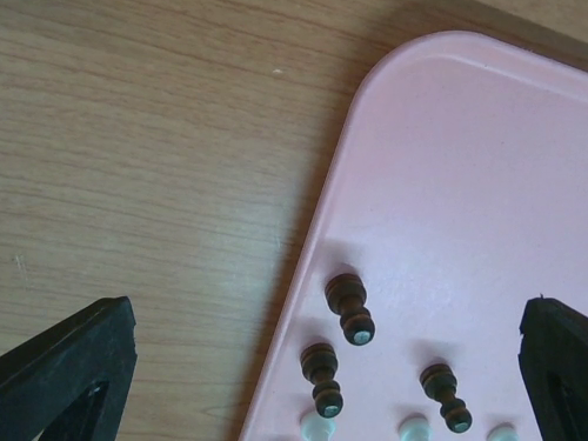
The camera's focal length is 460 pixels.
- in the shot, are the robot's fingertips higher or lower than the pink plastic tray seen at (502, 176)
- lower
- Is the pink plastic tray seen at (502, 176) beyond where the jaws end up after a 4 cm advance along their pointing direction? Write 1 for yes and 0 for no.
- 1
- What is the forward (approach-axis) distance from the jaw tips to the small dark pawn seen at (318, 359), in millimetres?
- 63 mm
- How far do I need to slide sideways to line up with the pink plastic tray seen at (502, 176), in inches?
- right by 2.7 in
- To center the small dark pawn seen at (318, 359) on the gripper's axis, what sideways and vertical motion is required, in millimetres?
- left by 4 mm; down by 80 mm
